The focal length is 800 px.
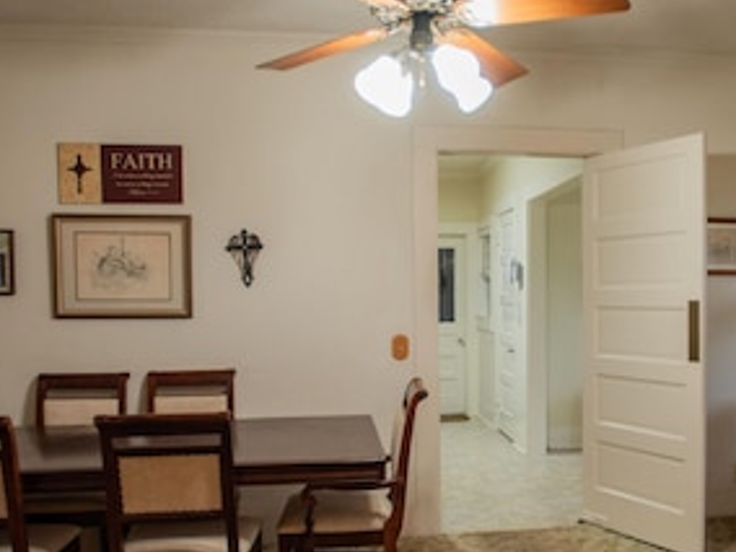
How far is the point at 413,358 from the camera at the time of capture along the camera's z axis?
4.22 meters

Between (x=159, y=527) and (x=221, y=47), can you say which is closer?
(x=159, y=527)

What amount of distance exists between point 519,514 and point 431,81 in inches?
98.0

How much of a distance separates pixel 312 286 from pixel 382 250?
41 cm

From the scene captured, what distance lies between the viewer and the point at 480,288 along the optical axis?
802cm

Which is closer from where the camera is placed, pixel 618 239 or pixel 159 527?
pixel 159 527

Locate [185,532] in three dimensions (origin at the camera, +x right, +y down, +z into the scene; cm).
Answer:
(-63, 90, 283)

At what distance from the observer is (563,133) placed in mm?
4285

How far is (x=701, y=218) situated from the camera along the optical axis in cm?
355

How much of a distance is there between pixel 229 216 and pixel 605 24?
2.10 meters

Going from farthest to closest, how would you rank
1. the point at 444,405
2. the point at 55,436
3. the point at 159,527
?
the point at 444,405 > the point at 55,436 > the point at 159,527

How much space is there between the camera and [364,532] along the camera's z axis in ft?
9.95

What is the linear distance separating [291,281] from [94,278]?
0.95 meters

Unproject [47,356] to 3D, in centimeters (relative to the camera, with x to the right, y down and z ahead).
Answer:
(-155, 41, 418)

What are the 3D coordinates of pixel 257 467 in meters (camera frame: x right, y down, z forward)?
(-0.38, 0.70, 2.90)

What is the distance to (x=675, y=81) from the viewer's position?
14.2 ft

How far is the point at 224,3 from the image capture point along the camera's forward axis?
3.84m

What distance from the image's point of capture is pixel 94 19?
4.12 m

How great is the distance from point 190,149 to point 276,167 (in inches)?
16.7

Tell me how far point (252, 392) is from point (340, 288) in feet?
2.29

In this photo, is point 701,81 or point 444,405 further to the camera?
point 444,405

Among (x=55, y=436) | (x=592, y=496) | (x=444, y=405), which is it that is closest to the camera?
(x=55, y=436)

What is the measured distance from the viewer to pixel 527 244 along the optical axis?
6120 mm
